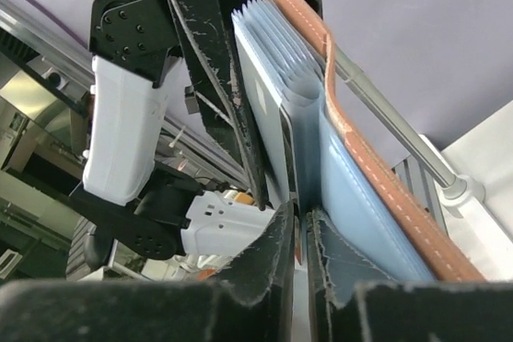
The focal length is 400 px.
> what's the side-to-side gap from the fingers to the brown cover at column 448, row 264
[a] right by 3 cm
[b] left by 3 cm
a
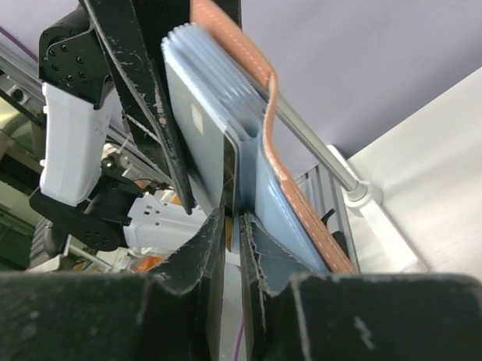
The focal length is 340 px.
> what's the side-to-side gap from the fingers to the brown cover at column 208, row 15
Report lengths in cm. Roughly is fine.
Left by 1 cm.
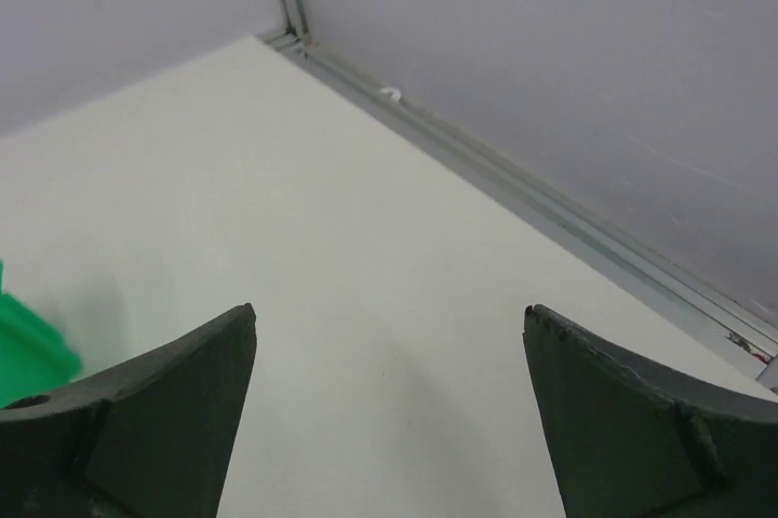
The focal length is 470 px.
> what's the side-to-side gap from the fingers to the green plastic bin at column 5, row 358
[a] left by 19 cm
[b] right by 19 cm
a
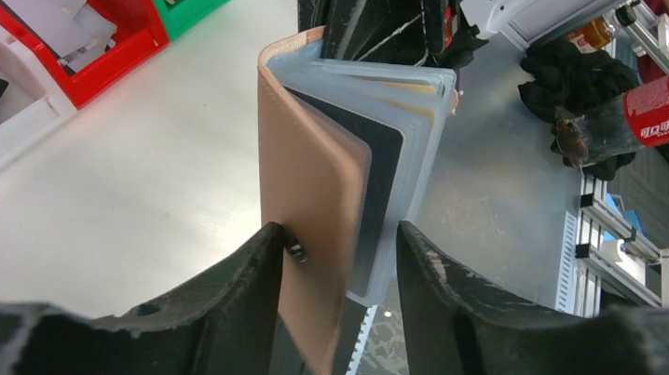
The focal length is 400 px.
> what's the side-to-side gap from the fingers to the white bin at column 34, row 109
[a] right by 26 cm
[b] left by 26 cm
b
